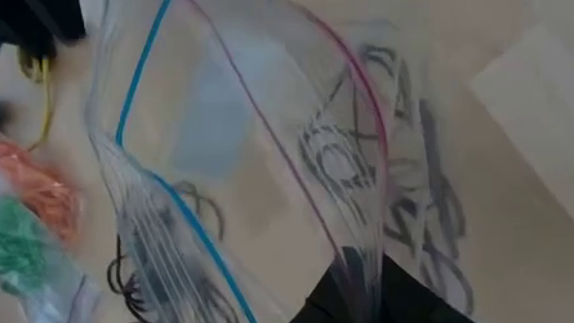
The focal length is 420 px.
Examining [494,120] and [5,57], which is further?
[5,57]

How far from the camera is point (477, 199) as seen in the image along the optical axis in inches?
8.04

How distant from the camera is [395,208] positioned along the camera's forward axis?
23.0 centimetres

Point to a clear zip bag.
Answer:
(288, 150)

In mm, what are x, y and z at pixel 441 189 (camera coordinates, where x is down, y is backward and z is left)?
(15, -216, -83)

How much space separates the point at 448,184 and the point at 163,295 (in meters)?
0.245

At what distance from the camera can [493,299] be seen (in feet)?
0.646

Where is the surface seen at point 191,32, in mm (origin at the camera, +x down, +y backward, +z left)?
(-96, -332, 71)

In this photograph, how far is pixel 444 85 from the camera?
218 millimetres

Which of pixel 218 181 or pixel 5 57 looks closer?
pixel 218 181

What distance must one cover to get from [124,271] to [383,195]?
9.93 inches

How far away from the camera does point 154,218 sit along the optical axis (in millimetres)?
349

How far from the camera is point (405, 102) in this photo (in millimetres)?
230

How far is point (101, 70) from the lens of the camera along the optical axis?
0.400 meters

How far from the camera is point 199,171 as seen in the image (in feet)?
1.053

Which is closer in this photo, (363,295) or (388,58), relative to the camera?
(363,295)

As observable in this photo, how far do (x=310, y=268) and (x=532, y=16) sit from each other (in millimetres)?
185

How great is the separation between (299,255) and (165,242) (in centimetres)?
12.8
